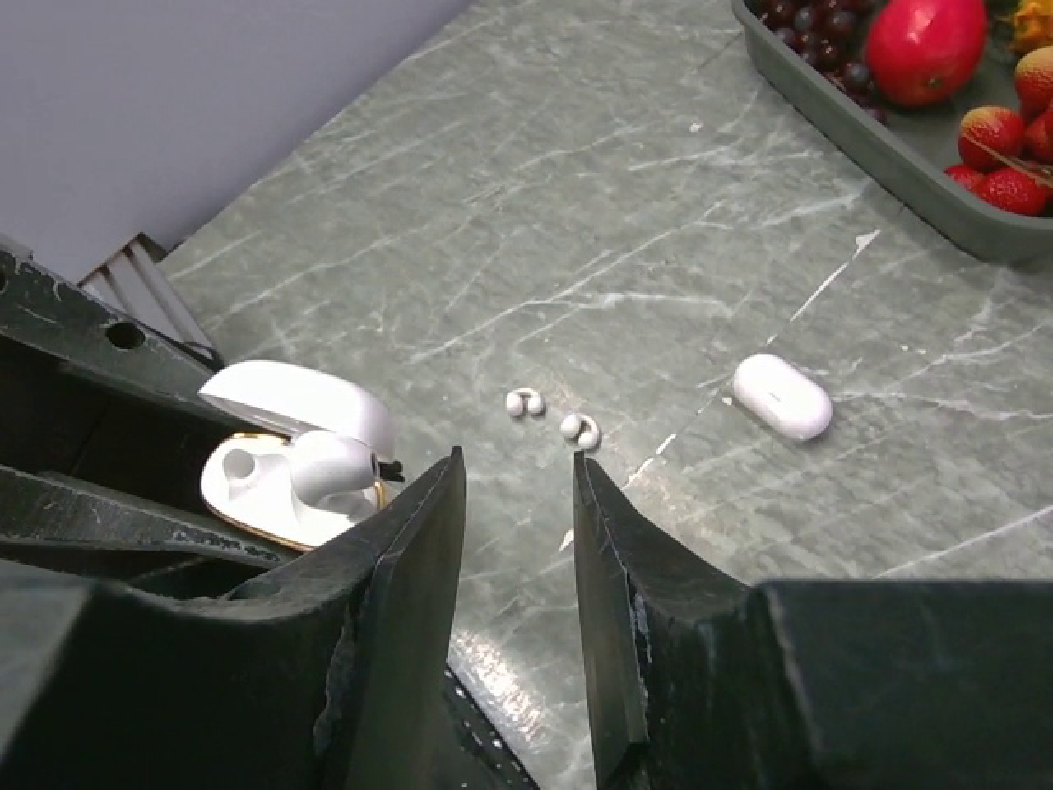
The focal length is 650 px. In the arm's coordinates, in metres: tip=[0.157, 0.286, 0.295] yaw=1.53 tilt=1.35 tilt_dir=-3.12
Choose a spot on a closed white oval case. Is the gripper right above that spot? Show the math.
Closed white oval case: pixel (782, 397)
Spot straight below the gripper: (655, 625)
Gap right in the picture ≈ 0.093 m
Gap up in the picture ≈ 0.132 m
Picture right, in the arm's axes = (cos(yaw), sin(yaw)) = (cos(1.53), sin(1.53)) = (0.041, 0.999)
Picture up, in the arm's axes = (-sin(yaw), cos(yaw)) = (-0.999, 0.041)
Move = gap right × picture right + gap up × picture up = 0.093 × (0.041, 0.999) + 0.132 × (-0.999, 0.041) = (-0.128, 0.098) m
Goal = tip + move = (0.157, 0.286) + (-0.128, 0.098) = (0.029, 0.384) m
Distance to move = √((-0.128)² + 0.098²) = 0.161 m
Lined up (within 0.02 m)? 0.161 ≥ 0.02, so no
